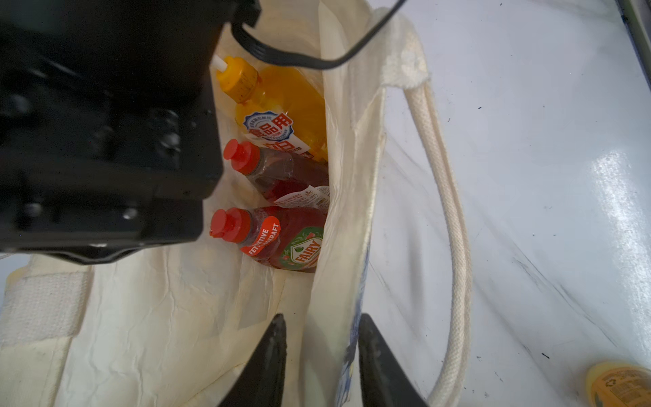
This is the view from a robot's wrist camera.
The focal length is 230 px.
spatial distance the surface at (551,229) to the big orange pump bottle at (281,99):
302 millimetres
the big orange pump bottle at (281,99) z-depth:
223 millimetres
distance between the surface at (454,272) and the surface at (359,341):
44 millimetres
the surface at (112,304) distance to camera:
169 millimetres
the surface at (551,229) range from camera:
235 millimetres
